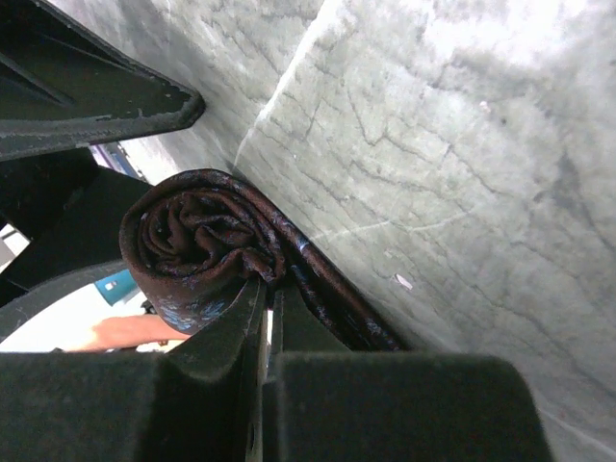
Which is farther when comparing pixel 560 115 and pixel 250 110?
pixel 250 110

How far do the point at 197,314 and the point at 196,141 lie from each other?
0.07 m

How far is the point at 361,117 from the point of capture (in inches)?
2.76

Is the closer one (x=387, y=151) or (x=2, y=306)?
(x=387, y=151)

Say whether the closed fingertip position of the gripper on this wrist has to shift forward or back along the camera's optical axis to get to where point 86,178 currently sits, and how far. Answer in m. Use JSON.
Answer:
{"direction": "forward", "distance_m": 0.053}

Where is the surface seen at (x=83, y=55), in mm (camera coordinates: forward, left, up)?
(130, 72, 56)

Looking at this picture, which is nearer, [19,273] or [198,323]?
[198,323]

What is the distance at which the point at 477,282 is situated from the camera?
0.07 meters

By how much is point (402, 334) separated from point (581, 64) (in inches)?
3.21

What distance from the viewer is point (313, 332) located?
9.0 cm

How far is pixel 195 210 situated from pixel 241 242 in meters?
0.02

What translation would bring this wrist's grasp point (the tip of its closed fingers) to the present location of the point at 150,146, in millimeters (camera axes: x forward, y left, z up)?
(109, 87, 71)

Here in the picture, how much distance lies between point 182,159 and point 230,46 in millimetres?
121

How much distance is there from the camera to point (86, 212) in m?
0.19

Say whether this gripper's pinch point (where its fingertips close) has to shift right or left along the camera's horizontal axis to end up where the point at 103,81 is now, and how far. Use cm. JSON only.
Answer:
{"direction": "left", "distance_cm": 5.1}

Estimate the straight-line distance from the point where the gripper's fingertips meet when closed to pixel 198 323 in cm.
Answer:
3.0

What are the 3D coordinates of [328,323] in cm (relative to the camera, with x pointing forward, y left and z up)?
(12.4, -0.6, -2.7)

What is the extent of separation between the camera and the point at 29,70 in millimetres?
119

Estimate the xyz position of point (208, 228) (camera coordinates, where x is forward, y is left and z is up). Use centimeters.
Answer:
(13.8, 3.3, 0.1)

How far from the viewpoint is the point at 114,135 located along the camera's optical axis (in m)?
0.12

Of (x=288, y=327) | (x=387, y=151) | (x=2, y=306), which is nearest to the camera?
(x=387, y=151)

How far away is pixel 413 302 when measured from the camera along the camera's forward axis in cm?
9.4

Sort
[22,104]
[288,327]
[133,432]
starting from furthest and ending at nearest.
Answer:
[22,104], [288,327], [133,432]

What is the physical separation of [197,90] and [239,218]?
4.2 centimetres

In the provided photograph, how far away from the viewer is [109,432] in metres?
0.03

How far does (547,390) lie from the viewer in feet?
0.24

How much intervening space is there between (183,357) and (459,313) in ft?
0.17
